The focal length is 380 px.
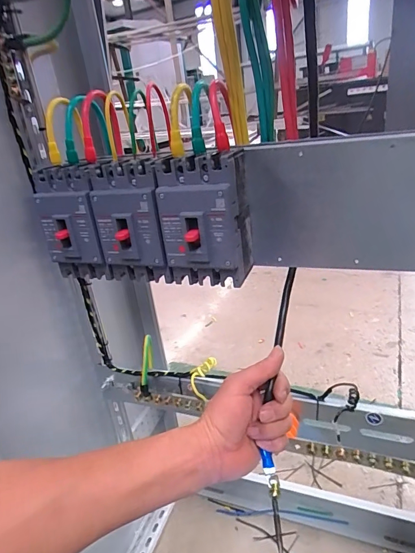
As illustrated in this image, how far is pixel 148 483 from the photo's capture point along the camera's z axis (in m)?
0.341

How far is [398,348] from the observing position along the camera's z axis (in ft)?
4.046

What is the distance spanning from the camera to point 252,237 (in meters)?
0.416

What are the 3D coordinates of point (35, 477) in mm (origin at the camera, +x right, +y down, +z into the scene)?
(-144, 167, 317)

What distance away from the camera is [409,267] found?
37.5 centimetres

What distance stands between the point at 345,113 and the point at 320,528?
771mm

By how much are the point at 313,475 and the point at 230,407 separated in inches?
24.68

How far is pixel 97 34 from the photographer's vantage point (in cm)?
42.2

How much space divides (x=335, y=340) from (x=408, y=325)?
279mm

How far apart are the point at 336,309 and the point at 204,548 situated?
38.52 inches

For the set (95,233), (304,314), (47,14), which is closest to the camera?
(95,233)

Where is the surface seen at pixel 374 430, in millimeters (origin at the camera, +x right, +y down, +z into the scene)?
(204, 188, 465)

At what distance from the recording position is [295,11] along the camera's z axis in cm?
32.9

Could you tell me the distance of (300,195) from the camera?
1.234 ft

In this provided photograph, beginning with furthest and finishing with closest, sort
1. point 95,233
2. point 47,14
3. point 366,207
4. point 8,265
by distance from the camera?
point 8,265 > point 47,14 > point 95,233 > point 366,207

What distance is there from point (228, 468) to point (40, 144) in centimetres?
43.1

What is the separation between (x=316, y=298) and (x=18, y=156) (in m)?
1.356

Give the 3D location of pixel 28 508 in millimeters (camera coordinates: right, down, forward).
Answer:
(-139, 180, 295)

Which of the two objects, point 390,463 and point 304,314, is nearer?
point 390,463

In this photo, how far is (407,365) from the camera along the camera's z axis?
1.161 metres

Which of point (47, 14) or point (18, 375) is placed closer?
point (47, 14)

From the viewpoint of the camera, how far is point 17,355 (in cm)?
57.8
